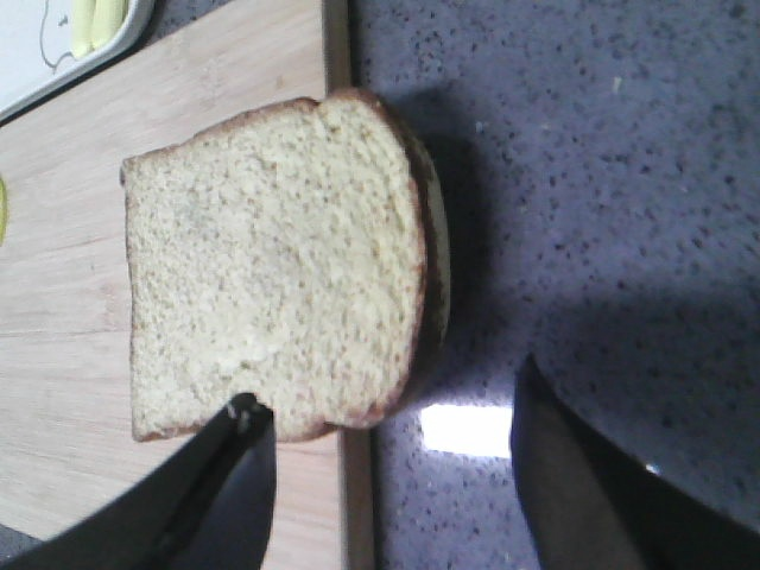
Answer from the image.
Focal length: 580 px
> Is the white tray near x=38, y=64 less than 19 cm from where the fingers end? Return a boolean.
false
> Should the end effector go left or right so it's aligned with the bread?
Should be left.
> Would you say the wooden cutting board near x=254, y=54 is less than 30 cm from the gripper's fingertips? Return a boolean.
true
> What's the depth of the bread in this frame?
It's roughly 19.7 cm from the lens.
